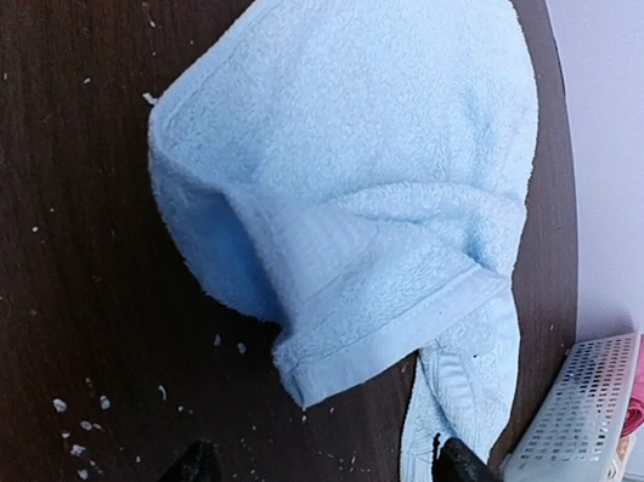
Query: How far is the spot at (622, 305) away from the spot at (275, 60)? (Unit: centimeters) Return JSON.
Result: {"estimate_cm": 59.3}
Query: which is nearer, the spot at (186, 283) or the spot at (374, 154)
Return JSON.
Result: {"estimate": "spot at (186, 283)"}
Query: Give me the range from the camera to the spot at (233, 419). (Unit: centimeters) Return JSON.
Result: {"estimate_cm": 12.8}
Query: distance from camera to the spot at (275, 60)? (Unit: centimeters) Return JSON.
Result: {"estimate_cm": 13.0}
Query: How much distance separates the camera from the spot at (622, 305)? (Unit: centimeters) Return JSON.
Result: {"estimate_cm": 48.2}
